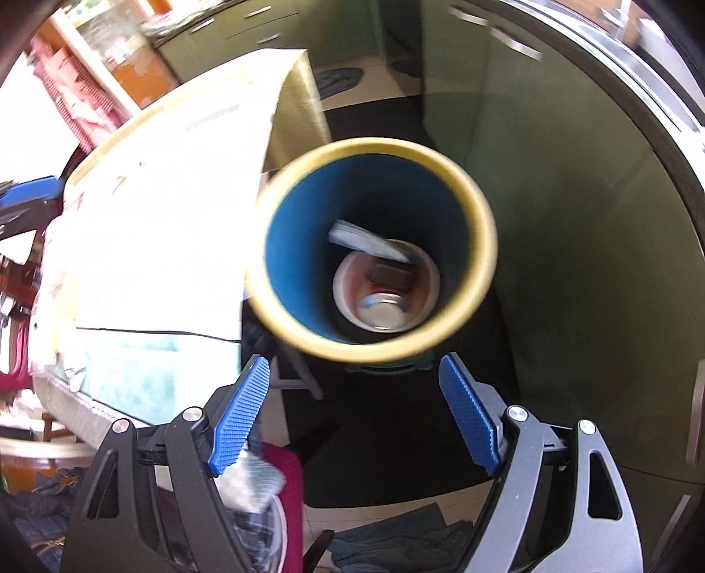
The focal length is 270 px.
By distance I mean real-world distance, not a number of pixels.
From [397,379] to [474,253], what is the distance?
0.665 meters

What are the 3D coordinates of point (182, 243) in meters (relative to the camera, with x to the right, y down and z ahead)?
(-0.160, -0.046, 0.222)

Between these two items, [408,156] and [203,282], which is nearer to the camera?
[203,282]

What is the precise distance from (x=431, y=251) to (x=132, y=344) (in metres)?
0.368

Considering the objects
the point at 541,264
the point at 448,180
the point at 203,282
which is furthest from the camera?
the point at 541,264

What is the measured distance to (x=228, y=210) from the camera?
23.0 centimetres

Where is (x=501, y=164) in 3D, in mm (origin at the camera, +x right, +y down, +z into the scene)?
(355, -298, 516)

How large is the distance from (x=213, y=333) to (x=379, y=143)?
0.242 m

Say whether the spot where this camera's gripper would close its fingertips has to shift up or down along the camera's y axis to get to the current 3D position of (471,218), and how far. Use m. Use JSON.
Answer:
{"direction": "up", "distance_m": 0.104}

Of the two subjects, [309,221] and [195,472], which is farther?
[309,221]

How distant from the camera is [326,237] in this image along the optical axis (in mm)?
352

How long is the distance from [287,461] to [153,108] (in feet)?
2.261

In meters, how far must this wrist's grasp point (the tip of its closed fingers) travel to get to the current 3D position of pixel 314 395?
0.746

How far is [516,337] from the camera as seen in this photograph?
0.644 metres

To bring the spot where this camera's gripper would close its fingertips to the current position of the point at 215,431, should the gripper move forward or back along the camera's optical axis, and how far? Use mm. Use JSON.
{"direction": "back", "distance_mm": 64}

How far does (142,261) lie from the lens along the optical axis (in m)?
0.230

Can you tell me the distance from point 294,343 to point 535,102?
528mm

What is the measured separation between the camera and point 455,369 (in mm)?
96

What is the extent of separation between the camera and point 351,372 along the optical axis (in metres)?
0.836

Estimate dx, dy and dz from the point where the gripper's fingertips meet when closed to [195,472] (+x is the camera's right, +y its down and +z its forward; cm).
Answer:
(-3.9, 0.8, -8.2)

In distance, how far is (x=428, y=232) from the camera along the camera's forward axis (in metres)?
0.321

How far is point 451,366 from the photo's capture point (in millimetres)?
98

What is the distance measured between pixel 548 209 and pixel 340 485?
95.0cm

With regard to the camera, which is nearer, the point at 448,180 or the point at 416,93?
the point at 448,180

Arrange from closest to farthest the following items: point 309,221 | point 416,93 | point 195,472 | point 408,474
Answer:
point 195,472, point 309,221, point 408,474, point 416,93

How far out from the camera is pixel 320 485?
73.7cm

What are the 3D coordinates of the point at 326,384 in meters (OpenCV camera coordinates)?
(-0.074, 0.299, 0.838)
